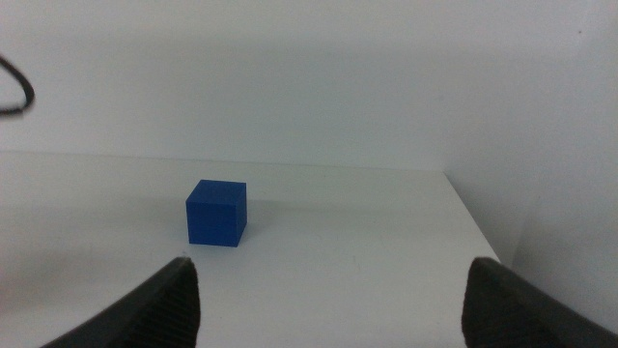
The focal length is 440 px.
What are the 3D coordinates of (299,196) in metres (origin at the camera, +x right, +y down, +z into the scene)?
(-0.004, 0.026, 0.564)

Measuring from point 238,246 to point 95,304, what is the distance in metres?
0.14

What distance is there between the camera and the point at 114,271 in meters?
0.41

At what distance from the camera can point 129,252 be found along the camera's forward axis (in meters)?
0.44

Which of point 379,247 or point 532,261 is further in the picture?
point 532,261

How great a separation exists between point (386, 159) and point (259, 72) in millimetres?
223

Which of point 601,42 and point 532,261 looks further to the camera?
point 532,261

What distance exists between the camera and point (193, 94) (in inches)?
23.95

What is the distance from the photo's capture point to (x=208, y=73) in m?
0.60

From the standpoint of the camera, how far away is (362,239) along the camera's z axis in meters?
0.48

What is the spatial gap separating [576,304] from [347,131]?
0.37 meters

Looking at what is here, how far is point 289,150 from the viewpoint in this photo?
0.64 meters

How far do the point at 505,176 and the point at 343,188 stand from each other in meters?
0.26

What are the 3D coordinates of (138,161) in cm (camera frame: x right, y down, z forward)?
(-23.9, -2.1, 63.7)

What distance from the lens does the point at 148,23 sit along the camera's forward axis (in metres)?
0.57

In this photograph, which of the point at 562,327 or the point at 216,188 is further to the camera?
the point at 216,188

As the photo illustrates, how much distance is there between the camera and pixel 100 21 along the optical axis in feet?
1.86

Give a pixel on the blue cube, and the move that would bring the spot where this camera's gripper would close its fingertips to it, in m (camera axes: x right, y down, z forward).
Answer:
(216, 213), offset (-0.093, 0.005, 0.317)
